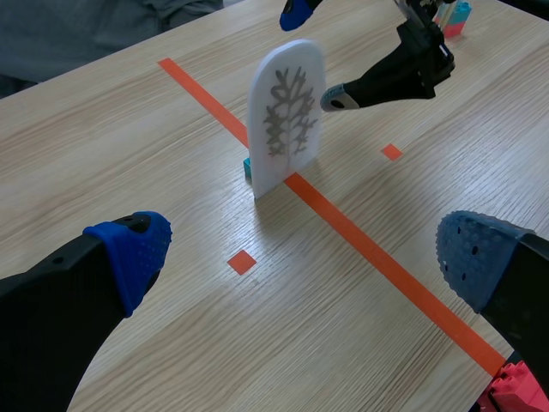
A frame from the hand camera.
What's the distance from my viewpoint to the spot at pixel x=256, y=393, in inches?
Around 10.2 in

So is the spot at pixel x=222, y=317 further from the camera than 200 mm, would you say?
Yes

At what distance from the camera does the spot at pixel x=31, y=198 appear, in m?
Around 0.358 m

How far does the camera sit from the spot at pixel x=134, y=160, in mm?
Around 386 mm

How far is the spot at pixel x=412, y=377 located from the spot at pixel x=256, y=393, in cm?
Around 12.3 cm

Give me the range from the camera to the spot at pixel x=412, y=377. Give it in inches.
Around 10.4 in

